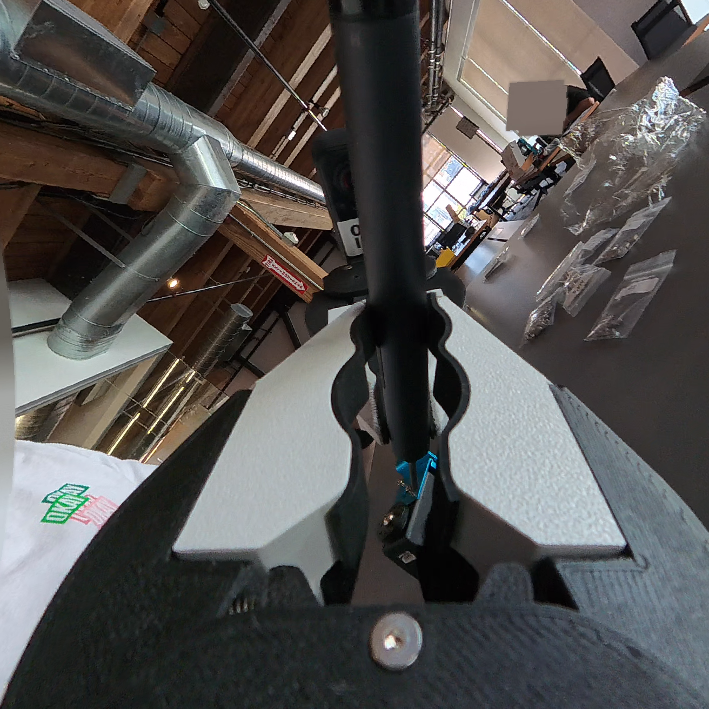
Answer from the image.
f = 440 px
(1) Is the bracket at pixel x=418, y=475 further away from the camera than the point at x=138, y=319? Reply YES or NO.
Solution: NO
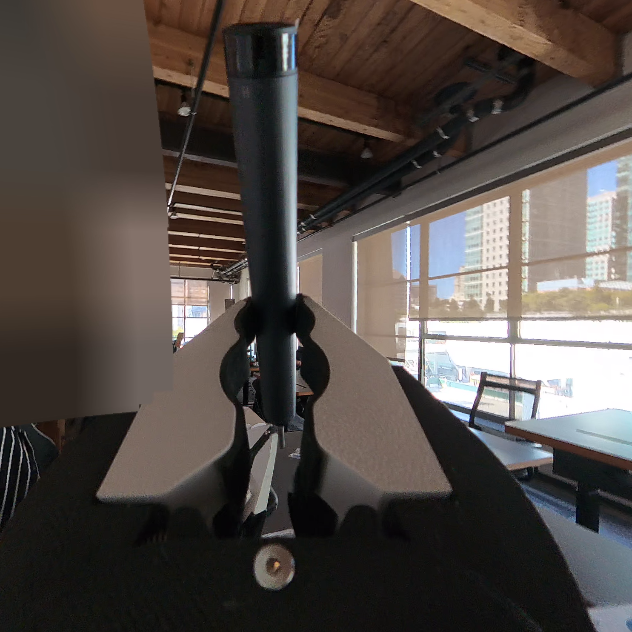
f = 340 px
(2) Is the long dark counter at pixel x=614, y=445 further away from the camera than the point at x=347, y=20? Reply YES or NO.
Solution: NO
